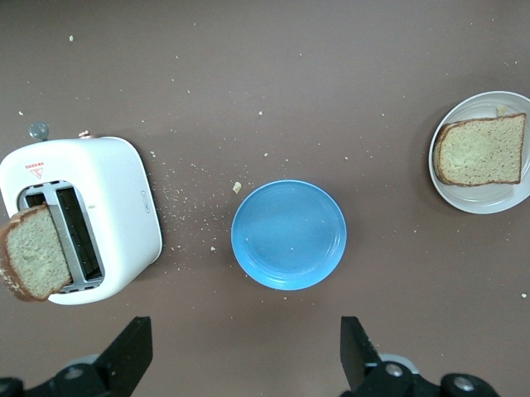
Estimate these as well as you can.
Write the position of the toaster relative to the camera as x, y, z, in mm, using the axes x forward, y right, z up.
(401, -225, 30)

